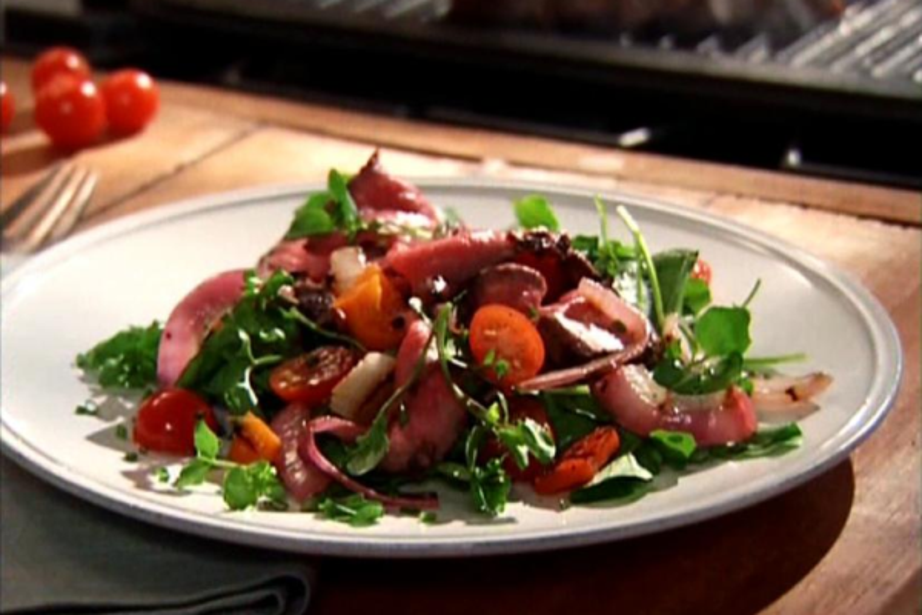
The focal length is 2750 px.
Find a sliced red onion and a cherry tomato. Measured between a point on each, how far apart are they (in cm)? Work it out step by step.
Sliced red onion: pixel (667, 414), depth ≈ 84.2 cm
Cherry tomato: pixel (312, 375), depth ≈ 86.3 cm
Gap in the image plane ≈ 11.0 cm
Depth gap = 86.3 - 84.2 = 2.1 cm
Total distance = sqrt(gap in the image plane^2 + depth gap^2) = sqrt(11.0^2 + 2.1^2) = 11.2 cm
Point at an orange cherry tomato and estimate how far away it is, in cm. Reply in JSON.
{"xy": [580, 462], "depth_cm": 82.4}
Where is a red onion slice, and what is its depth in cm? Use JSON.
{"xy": [346, 480], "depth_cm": 82.5}
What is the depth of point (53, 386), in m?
0.908
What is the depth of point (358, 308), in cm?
86.9
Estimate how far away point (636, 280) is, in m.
0.901
